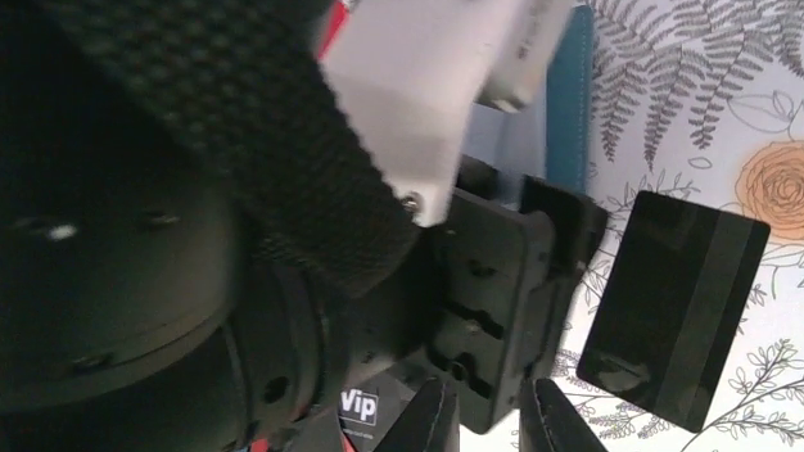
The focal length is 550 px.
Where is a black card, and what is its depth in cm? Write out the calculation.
Position in the image: (689, 256)
Edges: (637, 406), (706, 207)
Size in pixels = sqrt((706 - 637)^2 + (406 - 207)^2) = 211 px
Physical size: about 8.5 cm
Distance from the camera = focal length * physical size / size in pixels = 550 * 8.5 / 211 = 22.2 cm
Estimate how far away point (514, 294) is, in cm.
13.8
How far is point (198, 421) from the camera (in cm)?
10.4
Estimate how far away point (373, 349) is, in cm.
14.0
